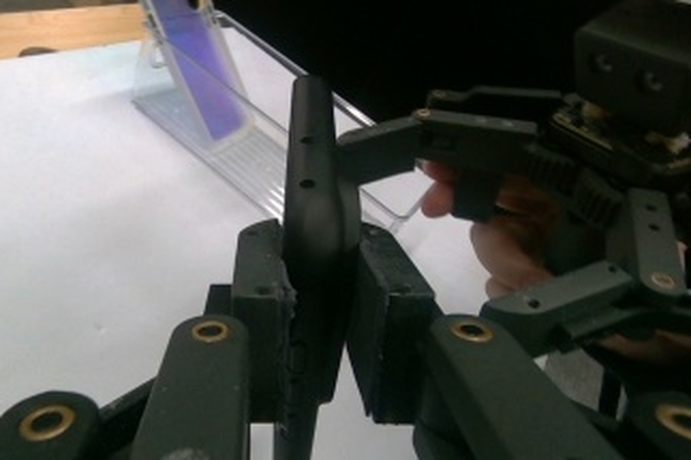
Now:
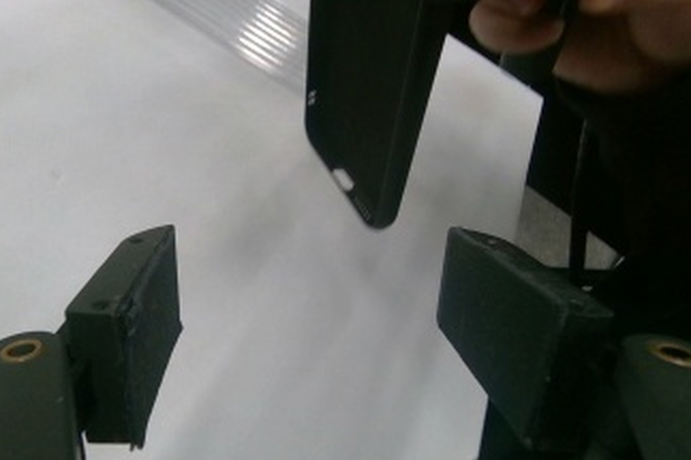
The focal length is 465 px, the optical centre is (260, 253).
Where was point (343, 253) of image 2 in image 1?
[341, 431]
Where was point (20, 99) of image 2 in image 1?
[82, 253]
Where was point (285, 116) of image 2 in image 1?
hidden
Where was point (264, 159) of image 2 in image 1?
hidden
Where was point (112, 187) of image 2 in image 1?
[141, 342]
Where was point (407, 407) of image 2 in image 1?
out of view
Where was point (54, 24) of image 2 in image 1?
[125, 187]
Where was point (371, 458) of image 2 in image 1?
out of view
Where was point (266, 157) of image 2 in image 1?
hidden
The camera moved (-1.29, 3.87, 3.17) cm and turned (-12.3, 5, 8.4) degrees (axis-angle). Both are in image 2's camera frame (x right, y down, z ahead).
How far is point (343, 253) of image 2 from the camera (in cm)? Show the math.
Same point in image 1: (341, 431)
Lens distortion: small
Without the rotation = (341, 431) rotated by (12.3, -5, -8.4) degrees = (313, 313)
Shift in y = 313 - 253 = 60 px
Pixels from centre = 313 - 253 = 60 px
Depth = (focal length · move down - pixels from centre · move ahead) / shift = (465 · 3.87 - 60 · 3.17) / 60 = (1799.55 - 190.2) / 60 = 1609.35 / 60 = 26.8 cm
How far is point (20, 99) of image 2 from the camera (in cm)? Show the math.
Same point in image 1: (82, 253)
Lens distortion: small
Without the rotation = (82, 253) rotated by (12.3, -5, -8.4) degrees = (25, 181)
Shift in y = 181 - 99 = 82 px
Pixels from centre = 181 - 253 = -72 px
Depth = (focal length · move down - pixels from centre · move ahead) / shift = (465 · 3.87 - (-72) · 3.17) / 82 = (1799.55 - (-228.24)) / 82 = 2027.79 / 82 = 24.7 cm
